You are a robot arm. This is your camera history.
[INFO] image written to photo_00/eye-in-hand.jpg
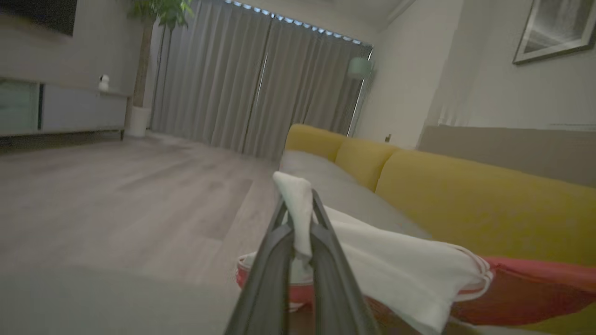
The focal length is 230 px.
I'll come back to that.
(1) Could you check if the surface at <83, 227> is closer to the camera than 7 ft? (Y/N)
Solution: Y.
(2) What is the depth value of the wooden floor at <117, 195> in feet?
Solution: 4.0 ft.
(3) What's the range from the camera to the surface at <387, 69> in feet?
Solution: 8.6 ft.
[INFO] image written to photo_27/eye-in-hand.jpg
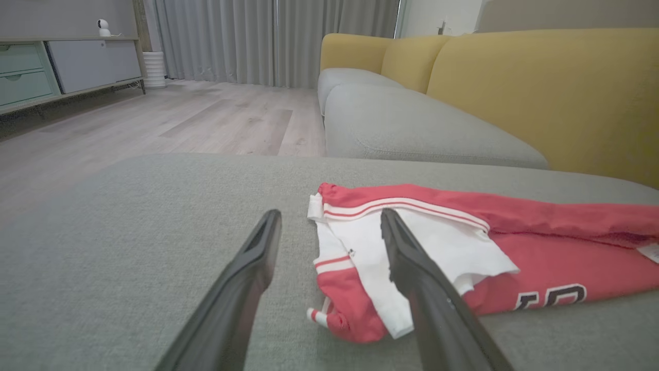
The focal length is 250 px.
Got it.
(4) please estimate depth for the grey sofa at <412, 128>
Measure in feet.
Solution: 2.2 ft.
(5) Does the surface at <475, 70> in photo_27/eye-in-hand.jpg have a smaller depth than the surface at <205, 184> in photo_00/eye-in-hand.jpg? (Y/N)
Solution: Y.
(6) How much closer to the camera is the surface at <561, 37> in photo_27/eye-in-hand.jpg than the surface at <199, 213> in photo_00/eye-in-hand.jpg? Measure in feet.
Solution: 1.9 ft.
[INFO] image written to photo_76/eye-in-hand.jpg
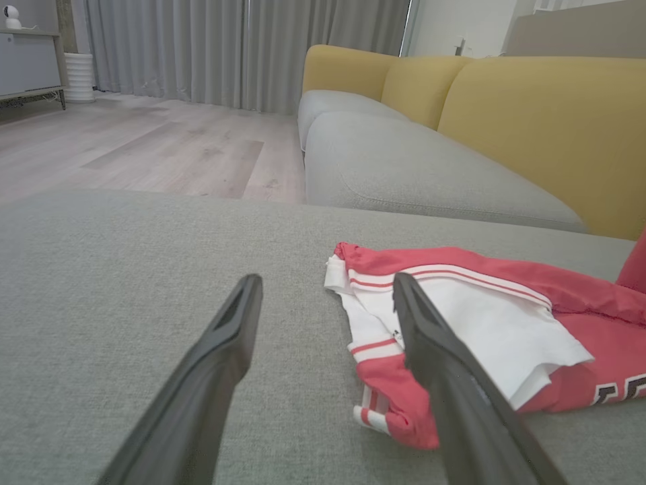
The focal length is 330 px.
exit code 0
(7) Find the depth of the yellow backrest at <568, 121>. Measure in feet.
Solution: 2.7 ft.
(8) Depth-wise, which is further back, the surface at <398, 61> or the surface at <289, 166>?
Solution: The surface at <398, 61>.
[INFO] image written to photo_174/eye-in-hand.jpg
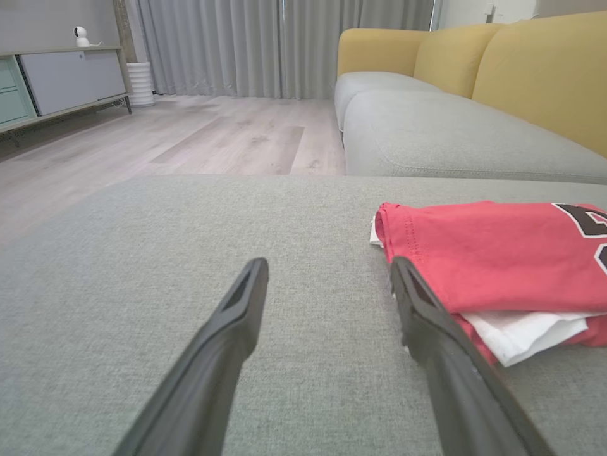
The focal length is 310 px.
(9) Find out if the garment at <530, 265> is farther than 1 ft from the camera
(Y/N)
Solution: N.
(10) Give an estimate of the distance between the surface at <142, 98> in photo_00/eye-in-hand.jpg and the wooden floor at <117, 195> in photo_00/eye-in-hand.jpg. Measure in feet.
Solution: 6.5 ft.
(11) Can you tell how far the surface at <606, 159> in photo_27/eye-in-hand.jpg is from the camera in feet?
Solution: 1.9 ft.
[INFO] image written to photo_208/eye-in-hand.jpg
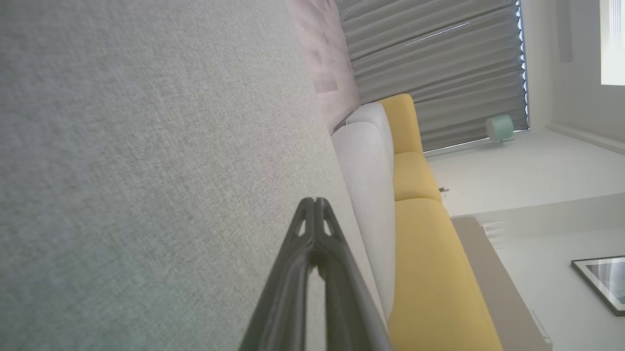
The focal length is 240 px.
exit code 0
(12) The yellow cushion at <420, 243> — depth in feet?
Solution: 4.0 ft.
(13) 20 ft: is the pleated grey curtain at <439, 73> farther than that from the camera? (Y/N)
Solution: N.
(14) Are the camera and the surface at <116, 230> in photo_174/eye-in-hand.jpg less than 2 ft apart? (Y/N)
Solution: Y.
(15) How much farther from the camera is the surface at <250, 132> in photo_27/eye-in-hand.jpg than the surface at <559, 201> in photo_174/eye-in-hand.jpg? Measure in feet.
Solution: 4.3 ft.
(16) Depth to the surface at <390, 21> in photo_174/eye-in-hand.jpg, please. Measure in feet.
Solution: 10.1 ft.
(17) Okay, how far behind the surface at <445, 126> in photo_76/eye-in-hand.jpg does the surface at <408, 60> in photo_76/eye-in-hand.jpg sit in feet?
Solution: 2.0 ft.
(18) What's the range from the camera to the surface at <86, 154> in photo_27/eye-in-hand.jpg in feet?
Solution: 3.8 ft.
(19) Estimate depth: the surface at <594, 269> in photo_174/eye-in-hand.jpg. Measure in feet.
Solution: 0.6 ft.
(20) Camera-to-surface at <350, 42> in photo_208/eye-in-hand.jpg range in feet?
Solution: 10.5 ft.
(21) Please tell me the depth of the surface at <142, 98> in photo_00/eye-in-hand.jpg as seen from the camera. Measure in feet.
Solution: 8.8 ft.
